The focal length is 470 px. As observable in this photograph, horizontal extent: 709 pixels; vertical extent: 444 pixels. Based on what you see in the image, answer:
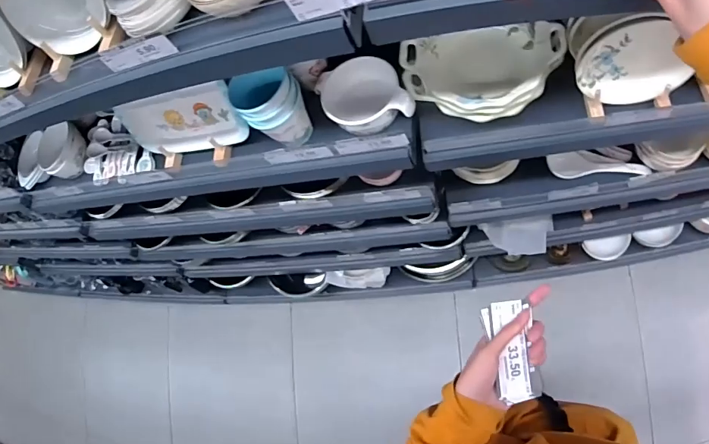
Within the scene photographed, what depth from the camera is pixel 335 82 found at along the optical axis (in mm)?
655

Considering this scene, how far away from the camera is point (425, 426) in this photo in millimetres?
437

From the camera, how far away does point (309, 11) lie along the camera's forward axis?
379 mm

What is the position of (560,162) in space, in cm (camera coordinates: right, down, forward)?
(39.7, -11.1, 83.2)

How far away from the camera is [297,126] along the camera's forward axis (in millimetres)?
638

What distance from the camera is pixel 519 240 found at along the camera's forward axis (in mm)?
1053

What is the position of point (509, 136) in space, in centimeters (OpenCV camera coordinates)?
(21.2, -11.7, 60.7)

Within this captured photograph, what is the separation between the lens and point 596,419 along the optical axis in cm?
54.3

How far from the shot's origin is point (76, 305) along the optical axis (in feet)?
6.51

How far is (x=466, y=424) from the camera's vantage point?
16.11 inches

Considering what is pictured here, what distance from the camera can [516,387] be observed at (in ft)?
1.42
